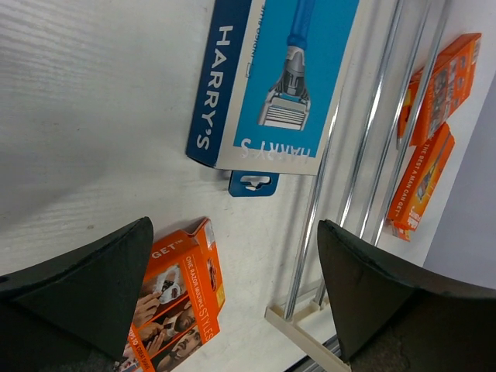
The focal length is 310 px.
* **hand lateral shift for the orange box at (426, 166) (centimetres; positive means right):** 28.3
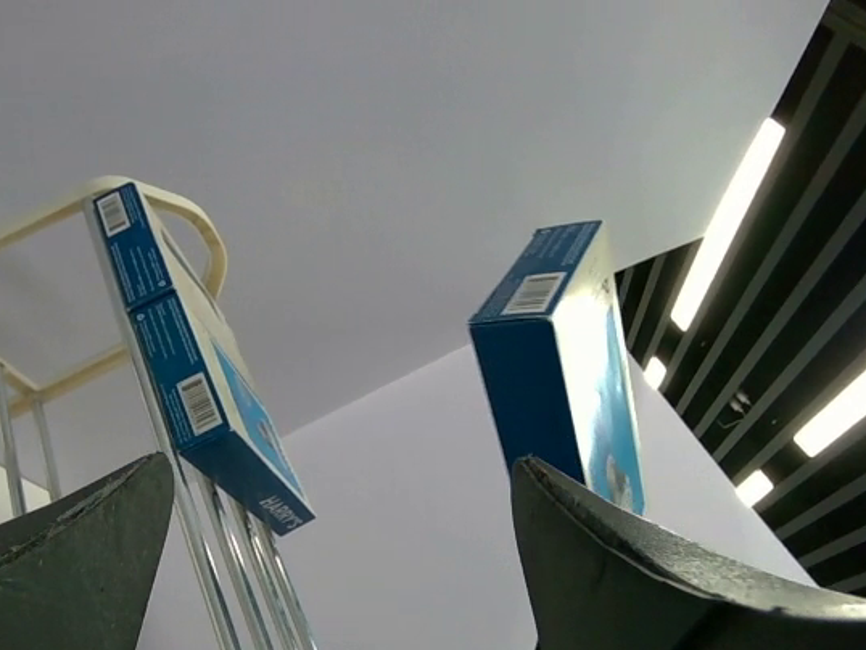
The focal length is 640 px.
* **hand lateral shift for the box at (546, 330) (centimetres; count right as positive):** 7.0
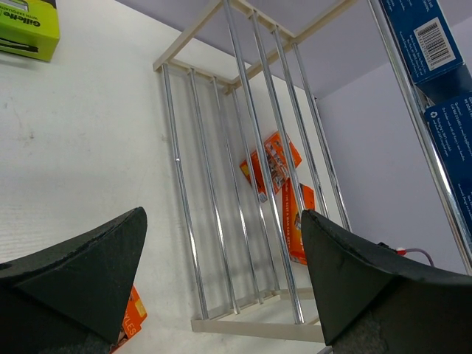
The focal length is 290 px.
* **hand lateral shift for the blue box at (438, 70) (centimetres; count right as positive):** 16.1
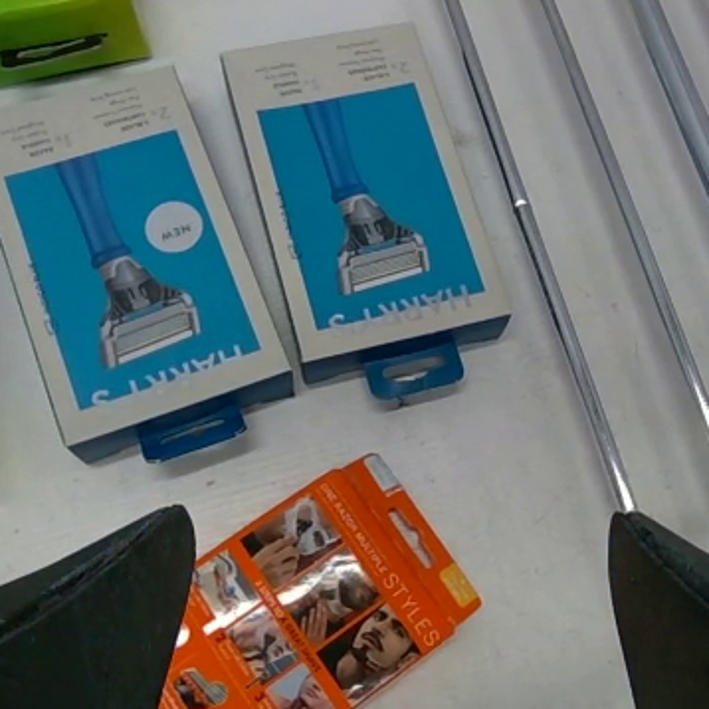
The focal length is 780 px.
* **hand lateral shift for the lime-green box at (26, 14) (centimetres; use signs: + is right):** -20.9
